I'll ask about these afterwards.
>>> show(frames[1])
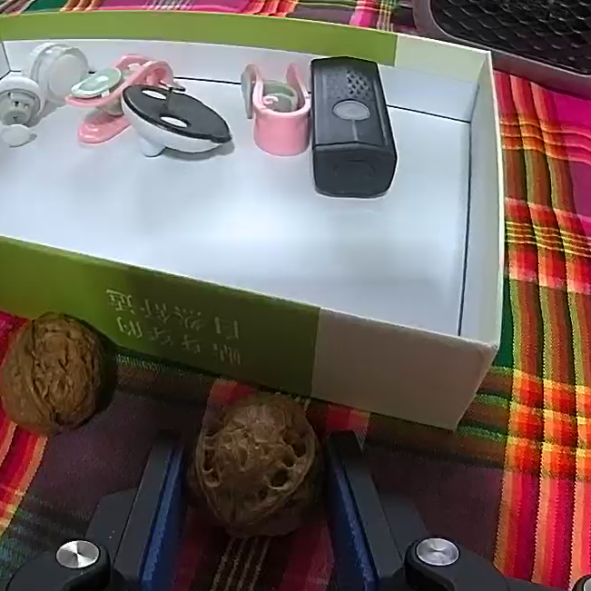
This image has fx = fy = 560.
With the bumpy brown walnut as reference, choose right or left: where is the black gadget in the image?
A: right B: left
A: right
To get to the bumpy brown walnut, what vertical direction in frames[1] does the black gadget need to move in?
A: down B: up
A: down
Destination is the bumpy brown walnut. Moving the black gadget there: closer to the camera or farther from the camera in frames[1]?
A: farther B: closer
B: closer
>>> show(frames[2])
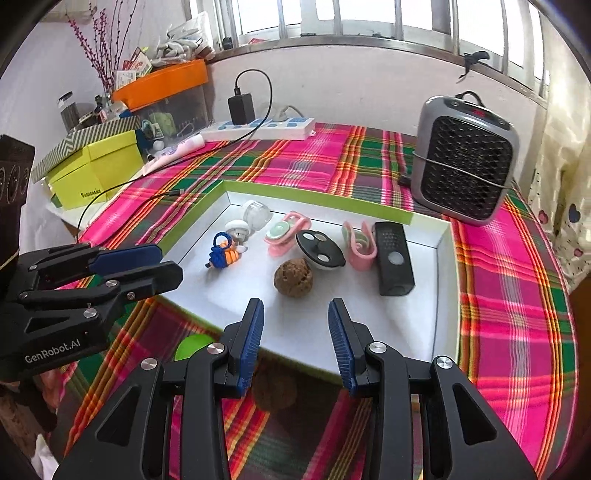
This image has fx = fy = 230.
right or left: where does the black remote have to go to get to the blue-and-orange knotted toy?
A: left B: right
A: left
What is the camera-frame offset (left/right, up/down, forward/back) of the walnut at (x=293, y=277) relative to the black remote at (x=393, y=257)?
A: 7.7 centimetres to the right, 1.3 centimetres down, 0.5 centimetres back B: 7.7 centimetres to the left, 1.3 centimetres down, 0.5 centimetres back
B: 7.7 centimetres to the left, 1.3 centimetres down, 0.5 centimetres back
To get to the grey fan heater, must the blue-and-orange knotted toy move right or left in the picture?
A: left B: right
B: right
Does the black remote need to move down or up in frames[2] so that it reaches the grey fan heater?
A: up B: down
A: up
